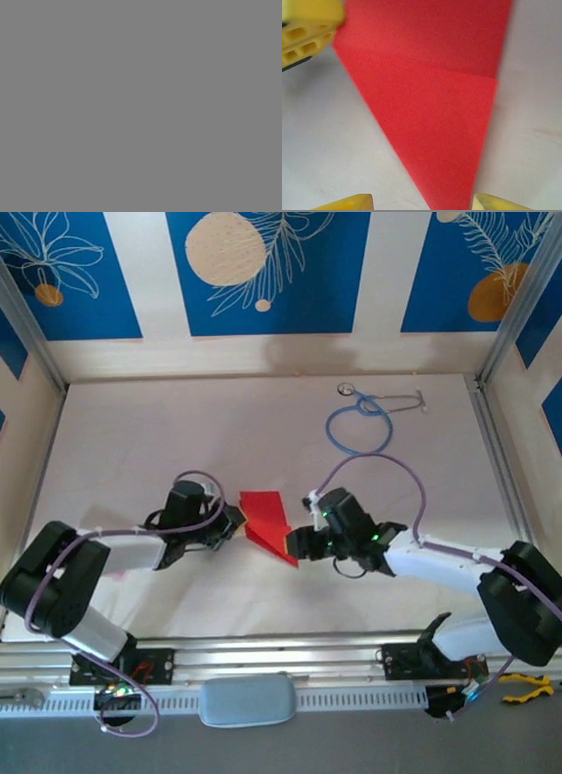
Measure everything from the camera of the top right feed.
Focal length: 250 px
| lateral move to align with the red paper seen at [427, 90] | Right 0.3 centimetres |
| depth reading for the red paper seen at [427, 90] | 15.2 centimetres |
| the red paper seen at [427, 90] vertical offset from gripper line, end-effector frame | Up 1.8 centimetres |
